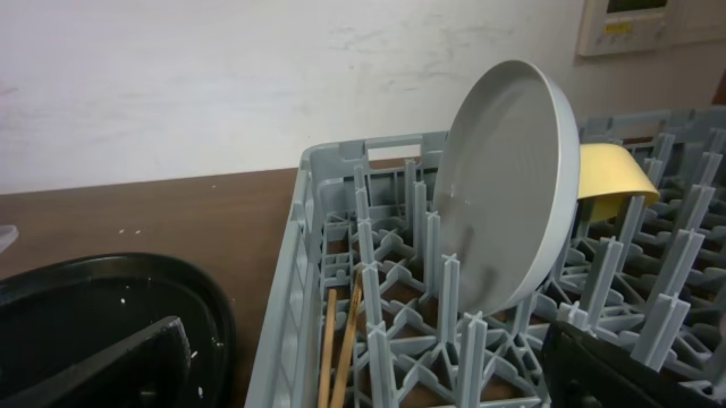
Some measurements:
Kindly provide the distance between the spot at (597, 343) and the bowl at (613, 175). The estimated distance from the bowl at (613, 175) to the spot at (597, 343) is 9.8 inches.
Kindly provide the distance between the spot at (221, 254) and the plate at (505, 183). The estimated distance from the plate at (505, 183) to the spot at (221, 254) is 12.7 inches.
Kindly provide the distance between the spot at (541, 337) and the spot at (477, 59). The estimated distance from the spot at (477, 59) to the spot at (541, 337) is 16.4 inches.
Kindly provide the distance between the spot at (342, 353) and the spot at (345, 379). The estimated distance from the spot at (345, 379) to the spot at (342, 353) is 0.8 inches.
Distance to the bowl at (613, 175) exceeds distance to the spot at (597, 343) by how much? Behind the spot at (597, 343), at a greater camera distance, sits the bowl at (613, 175), by 7.8 inches.
